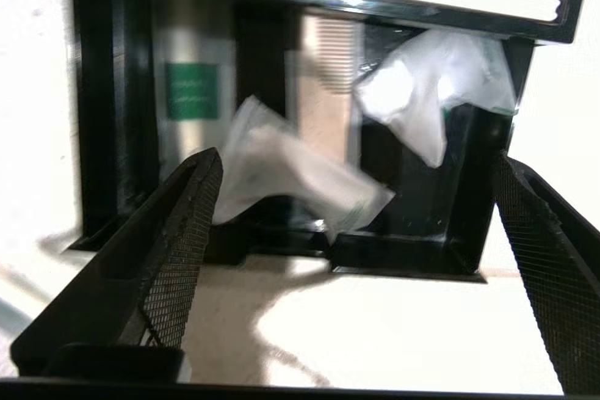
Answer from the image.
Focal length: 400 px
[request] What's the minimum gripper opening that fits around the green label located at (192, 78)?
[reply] 1.0 in
